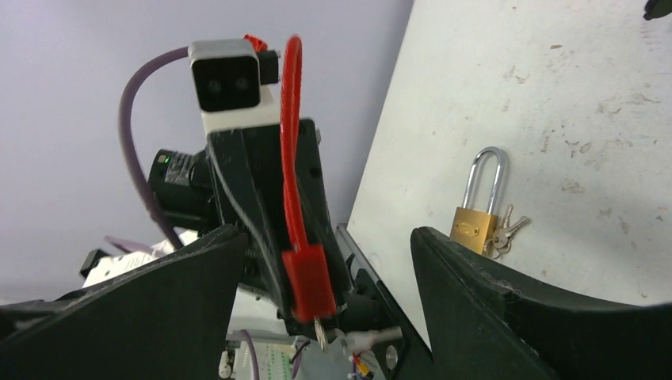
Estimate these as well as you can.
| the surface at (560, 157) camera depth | 29 cm |
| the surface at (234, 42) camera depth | 22 cm |
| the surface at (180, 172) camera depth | 29 cm |
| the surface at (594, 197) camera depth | 26 cm |
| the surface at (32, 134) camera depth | 61 cm |
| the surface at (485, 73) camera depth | 41 cm |
